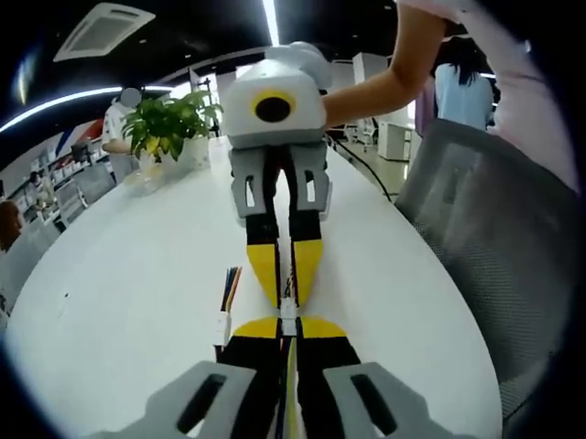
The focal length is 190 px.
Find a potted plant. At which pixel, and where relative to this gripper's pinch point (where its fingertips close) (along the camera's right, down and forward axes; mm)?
(170, 123), offset (-375, -374, 333)

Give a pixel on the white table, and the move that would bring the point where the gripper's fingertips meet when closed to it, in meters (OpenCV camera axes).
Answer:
[138, 266], offset (-0.221, 0.007, 0.090)

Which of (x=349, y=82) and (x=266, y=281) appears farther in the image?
(x=349, y=82)

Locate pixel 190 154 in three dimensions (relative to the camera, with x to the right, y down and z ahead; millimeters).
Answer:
(-337, -245, 556)

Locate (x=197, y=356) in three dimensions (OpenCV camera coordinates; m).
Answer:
(-0.078, 0.107, 0.120)

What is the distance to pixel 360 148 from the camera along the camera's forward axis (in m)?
4.060

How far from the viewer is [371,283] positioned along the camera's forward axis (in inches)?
6.83

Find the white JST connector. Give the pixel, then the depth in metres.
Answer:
(288, 313), 0.120 metres

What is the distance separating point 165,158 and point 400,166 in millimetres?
3549

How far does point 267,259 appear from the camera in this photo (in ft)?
0.431

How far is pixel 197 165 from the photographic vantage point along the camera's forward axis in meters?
0.593

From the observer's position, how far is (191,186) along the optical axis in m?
0.468

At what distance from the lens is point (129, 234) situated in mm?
293

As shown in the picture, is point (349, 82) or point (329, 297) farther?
point (349, 82)

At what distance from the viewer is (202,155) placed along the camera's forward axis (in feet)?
1.920

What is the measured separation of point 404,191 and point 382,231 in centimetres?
10.4

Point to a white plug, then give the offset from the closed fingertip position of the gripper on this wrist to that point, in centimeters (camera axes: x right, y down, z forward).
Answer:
(222, 326), offset (-5.7, 3.6, 2.1)

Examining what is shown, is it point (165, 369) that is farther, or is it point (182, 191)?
point (182, 191)

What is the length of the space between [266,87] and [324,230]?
19.0 cm

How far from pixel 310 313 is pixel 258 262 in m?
0.068

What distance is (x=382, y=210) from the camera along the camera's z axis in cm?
28.2
